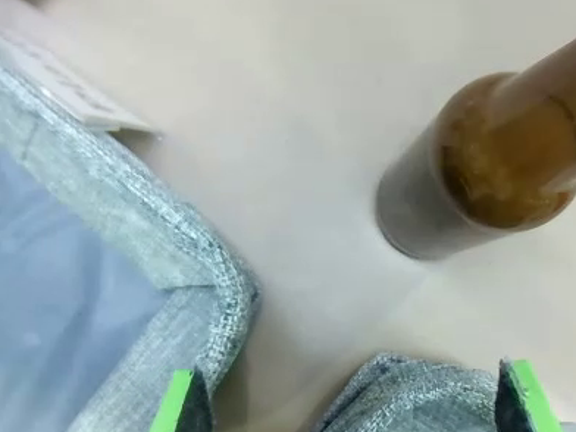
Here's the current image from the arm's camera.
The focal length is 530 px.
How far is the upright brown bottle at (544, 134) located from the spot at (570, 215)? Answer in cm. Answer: 17.4 cm
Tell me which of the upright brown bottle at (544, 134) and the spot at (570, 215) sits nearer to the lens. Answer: the upright brown bottle at (544, 134)
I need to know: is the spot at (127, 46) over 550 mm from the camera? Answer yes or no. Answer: no
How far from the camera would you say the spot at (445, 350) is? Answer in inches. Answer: 10.2 in
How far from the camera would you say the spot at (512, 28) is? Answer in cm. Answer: 29.4 cm
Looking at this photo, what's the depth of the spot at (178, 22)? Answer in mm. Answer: 281 mm
